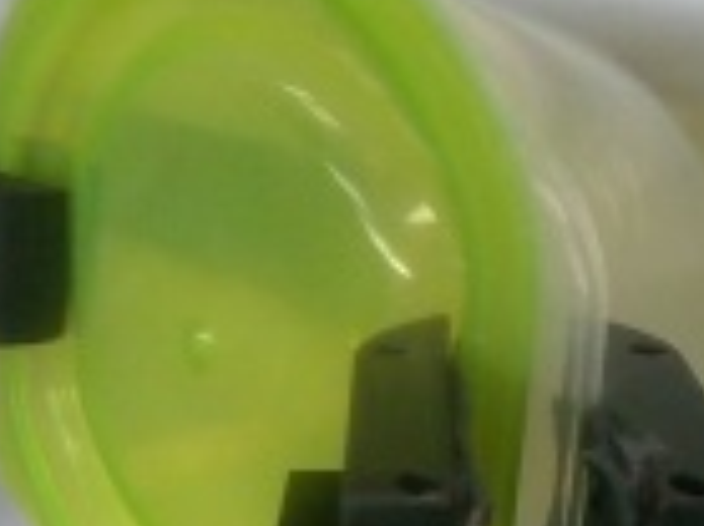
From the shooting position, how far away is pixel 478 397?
0.324 feet

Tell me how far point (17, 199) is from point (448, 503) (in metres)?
0.091

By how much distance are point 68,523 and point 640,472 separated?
110mm

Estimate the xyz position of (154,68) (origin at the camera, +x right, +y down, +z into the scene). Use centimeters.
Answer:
(-2.5, -2.4, 14.3)

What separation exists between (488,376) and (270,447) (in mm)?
52

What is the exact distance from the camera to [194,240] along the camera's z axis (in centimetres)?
14.3

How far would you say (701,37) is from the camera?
7.01 inches

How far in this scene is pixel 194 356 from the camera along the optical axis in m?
0.147

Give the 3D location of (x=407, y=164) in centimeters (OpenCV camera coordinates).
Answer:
(0.6, -1.0, 11.8)

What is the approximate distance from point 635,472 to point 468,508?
0.041ft

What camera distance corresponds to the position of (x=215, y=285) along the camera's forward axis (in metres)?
0.143

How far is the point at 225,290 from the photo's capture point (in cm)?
14.2

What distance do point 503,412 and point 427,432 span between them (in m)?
0.014

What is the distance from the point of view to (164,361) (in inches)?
5.96

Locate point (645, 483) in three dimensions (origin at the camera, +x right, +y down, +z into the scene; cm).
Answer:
(2.1, 1.6, 7.6)

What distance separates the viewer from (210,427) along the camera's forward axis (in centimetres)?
14.9

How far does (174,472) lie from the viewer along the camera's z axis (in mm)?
156
